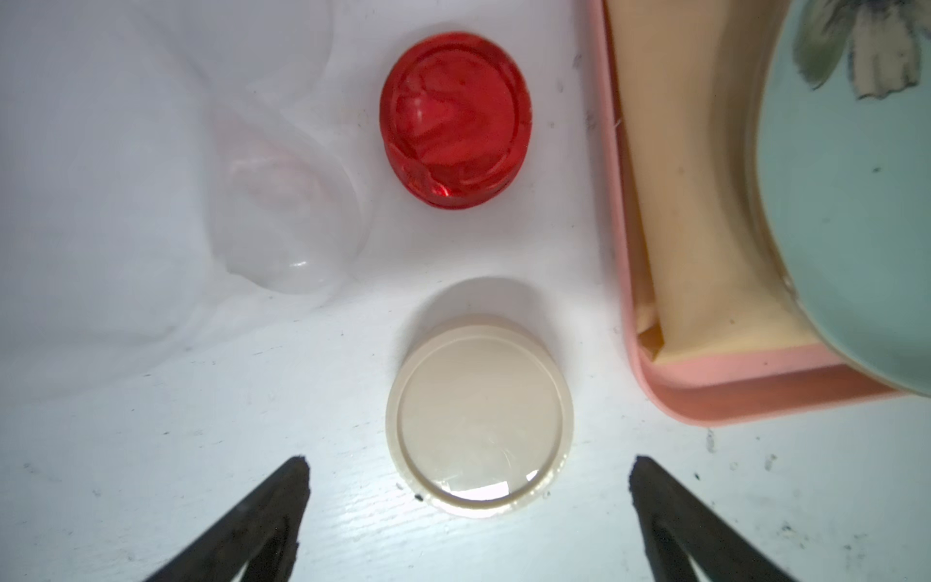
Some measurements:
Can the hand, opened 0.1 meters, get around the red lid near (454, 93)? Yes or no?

yes

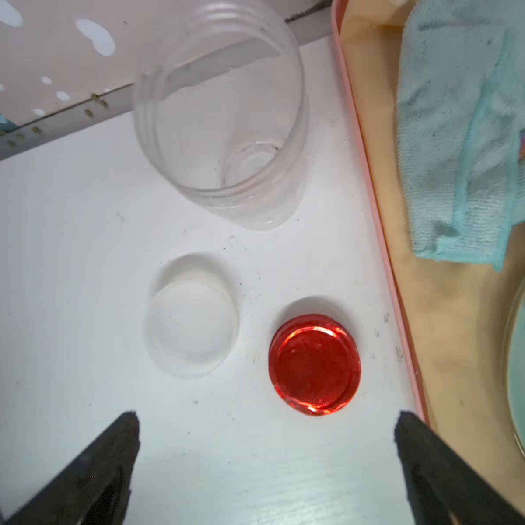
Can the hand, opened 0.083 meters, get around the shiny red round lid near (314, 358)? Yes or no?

yes

